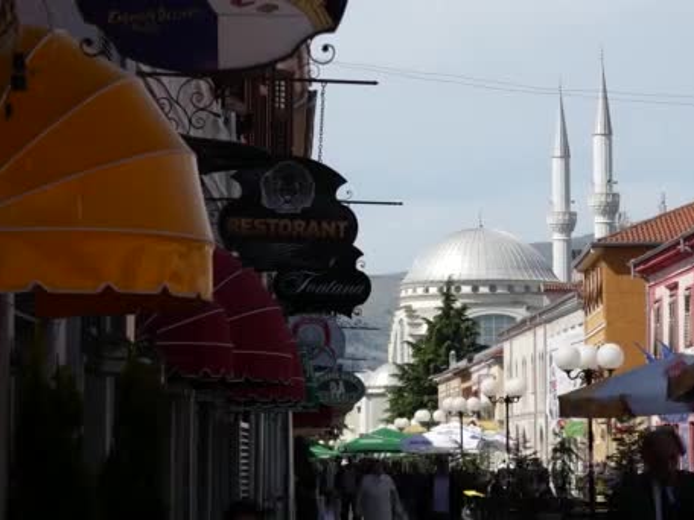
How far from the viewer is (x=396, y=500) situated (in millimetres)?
31870

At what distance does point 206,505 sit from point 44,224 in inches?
567

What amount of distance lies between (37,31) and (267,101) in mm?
22587

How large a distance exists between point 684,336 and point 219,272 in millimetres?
41849

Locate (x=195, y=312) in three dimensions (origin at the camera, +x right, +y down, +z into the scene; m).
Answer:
(-0.99, 0.34, 14.14)

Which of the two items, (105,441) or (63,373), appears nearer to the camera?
(63,373)

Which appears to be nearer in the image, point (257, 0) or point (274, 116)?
point (257, 0)

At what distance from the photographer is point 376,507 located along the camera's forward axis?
31.0 metres

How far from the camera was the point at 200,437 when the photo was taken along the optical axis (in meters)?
23.4

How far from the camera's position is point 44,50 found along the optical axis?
31.2 feet

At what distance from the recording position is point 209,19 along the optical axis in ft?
32.2

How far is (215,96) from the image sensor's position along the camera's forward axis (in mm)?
17102

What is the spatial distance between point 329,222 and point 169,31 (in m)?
8.74

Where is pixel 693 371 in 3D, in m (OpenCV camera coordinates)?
(2.34, 0.75, 14.54)

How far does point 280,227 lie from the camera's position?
1852cm

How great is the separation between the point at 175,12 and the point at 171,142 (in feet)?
2.46

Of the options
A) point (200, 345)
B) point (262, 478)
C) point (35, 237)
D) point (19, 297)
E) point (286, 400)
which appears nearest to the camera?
point (35, 237)

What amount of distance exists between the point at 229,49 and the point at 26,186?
4.93 ft

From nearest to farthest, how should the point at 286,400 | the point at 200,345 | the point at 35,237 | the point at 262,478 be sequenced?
the point at 35,237, the point at 200,345, the point at 286,400, the point at 262,478

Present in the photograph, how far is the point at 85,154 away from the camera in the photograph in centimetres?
887

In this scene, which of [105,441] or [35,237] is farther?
[105,441]

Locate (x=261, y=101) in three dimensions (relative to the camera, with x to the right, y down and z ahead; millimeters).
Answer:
(-1229, -2273, 30854)

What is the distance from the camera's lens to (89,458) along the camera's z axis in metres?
14.7
